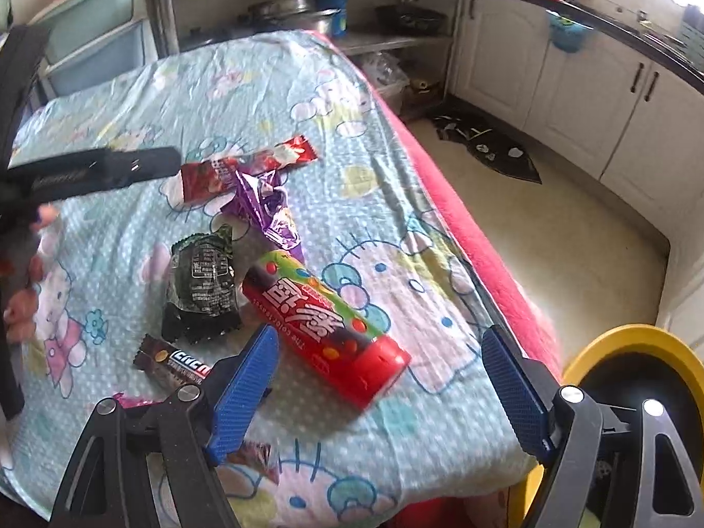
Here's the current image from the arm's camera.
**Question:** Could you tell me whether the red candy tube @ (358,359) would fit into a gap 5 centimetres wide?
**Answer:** Yes

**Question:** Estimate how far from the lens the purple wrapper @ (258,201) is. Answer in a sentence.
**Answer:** That's 17.7 centimetres.

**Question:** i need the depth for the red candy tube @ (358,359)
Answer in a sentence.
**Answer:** It's roughly 12.6 centimetres from the lens.

